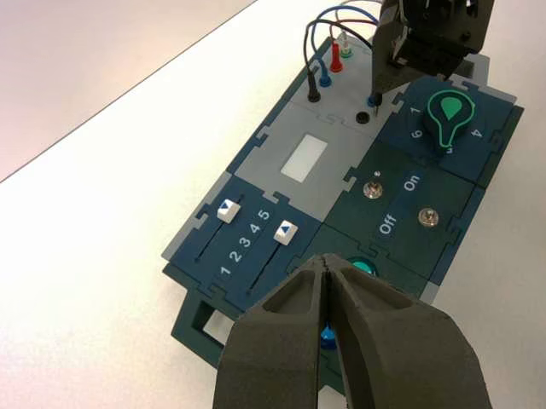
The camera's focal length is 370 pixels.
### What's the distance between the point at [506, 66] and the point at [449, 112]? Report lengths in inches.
About 8.7 in.

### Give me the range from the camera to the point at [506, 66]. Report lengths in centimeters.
Maybe 45.8 cm.

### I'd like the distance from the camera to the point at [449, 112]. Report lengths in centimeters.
32.3 cm.

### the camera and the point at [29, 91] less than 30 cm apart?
no

